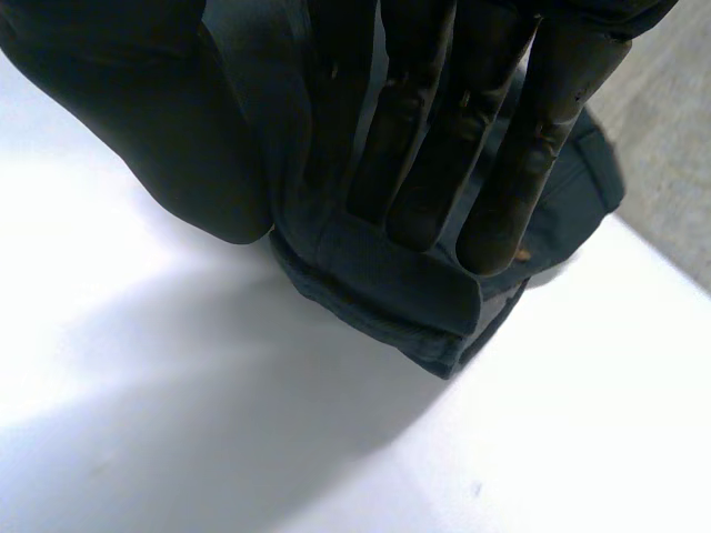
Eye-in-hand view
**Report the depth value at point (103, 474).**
10.9 centimeters

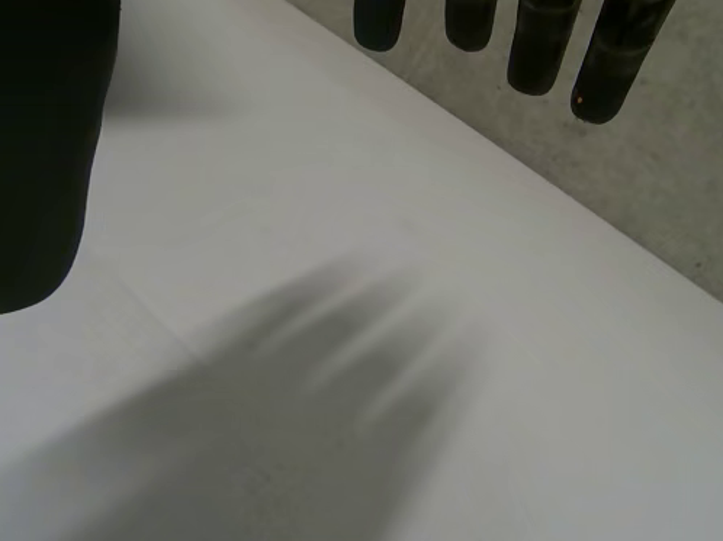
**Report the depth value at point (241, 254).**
26.4 centimeters

